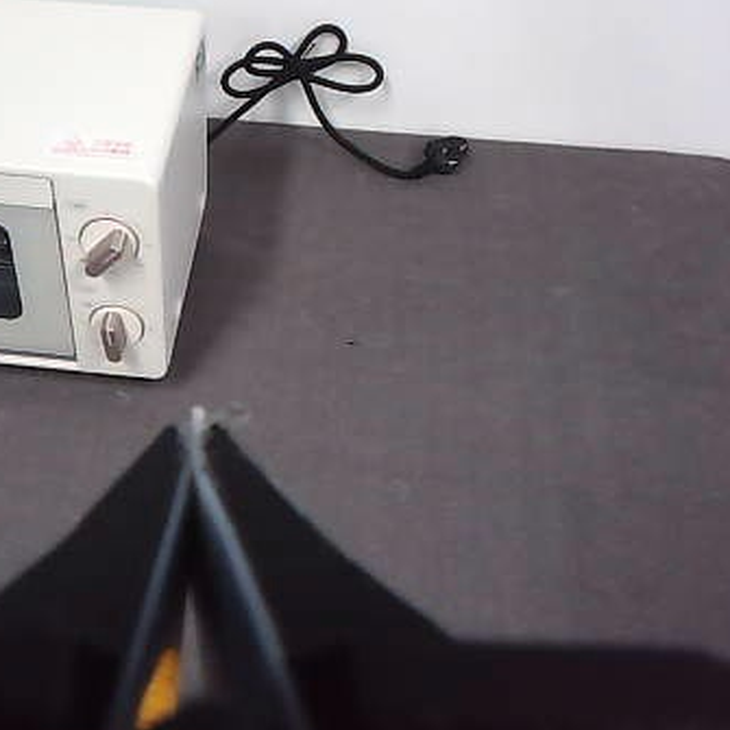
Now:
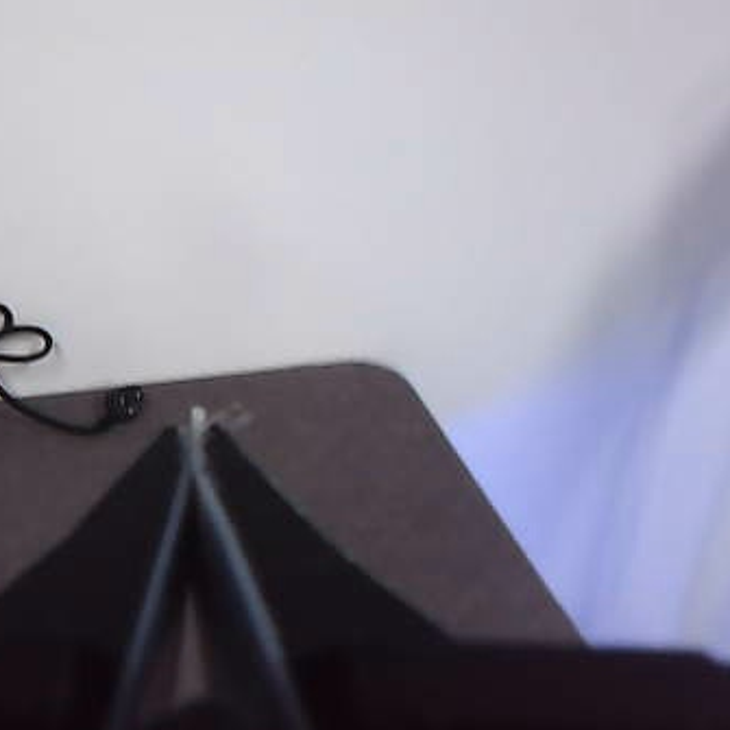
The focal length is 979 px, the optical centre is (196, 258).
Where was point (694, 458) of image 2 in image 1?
out of view
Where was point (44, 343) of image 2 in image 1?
[375, 76]
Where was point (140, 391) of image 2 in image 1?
[465, 144]
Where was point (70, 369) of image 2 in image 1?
[397, 107]
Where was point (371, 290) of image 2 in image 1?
out of view
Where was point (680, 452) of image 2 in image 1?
out of view
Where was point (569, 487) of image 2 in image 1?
out of view
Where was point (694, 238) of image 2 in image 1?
out of view
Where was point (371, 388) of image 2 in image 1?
out of view
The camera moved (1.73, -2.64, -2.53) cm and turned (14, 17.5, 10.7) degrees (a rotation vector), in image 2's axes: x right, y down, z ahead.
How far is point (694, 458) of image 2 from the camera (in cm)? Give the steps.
Match in image 1: out of view, so can't triangulate
Estimated depth ≈ 125.4 cm
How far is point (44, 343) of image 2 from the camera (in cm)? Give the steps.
Match in image 1: (375, 76)
Lens distortion: small
Without the rotation = (375, 76) rotated by (-14, -17.5, -10.7) degrees = (59, 317)
Disparity in y = 317 - 343 = -26 px
Pixels from centre = 317 - 258 = 59 px
Depth = (focal length × move down - pixels from centre × move ahead) / disparity = (979 × (-2.64) - 59 × (-2.53)) / (-26) = (-2584.56 - (-149.27)) / (-26) = -2435.29 / (-26) = 93.7 cm
